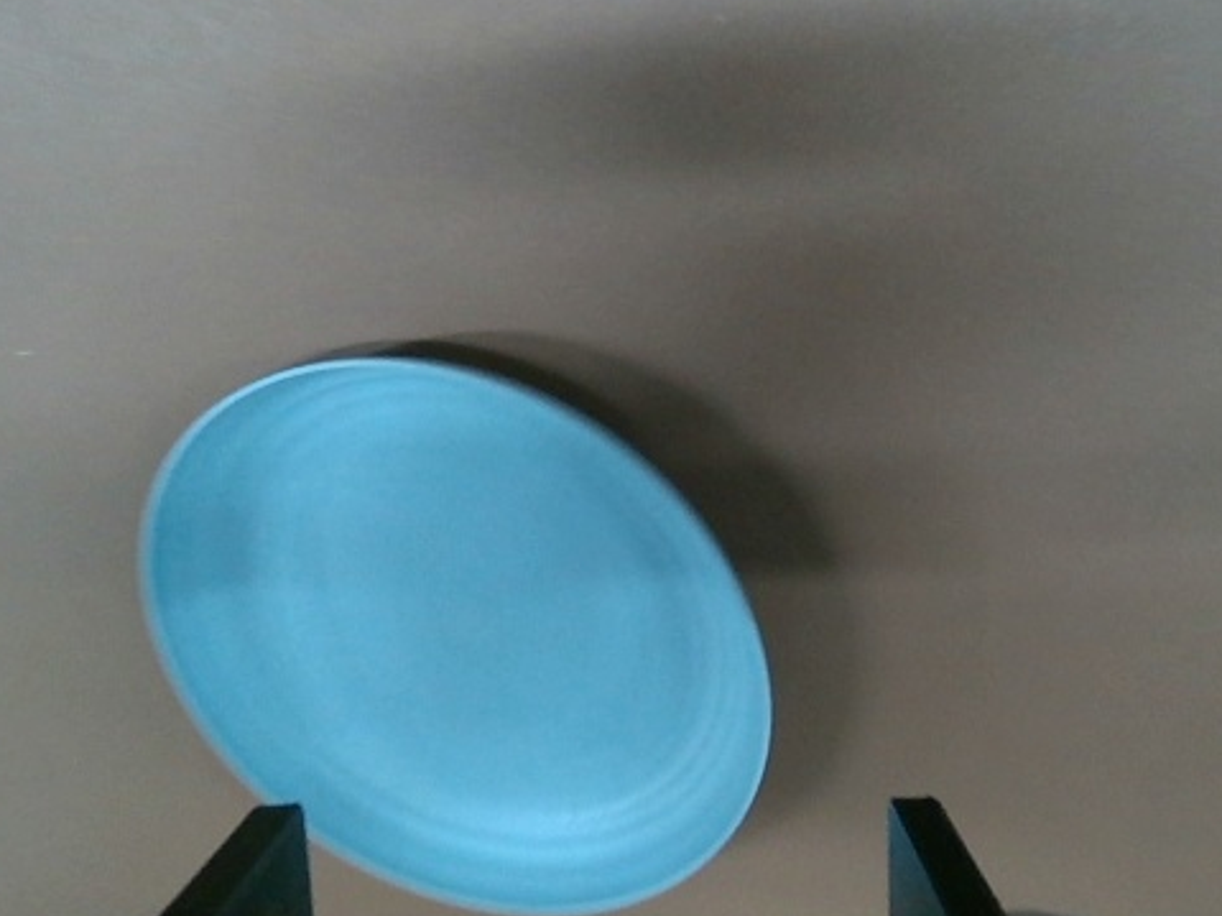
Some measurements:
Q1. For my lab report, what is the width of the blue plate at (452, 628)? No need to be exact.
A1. 204 millimeters

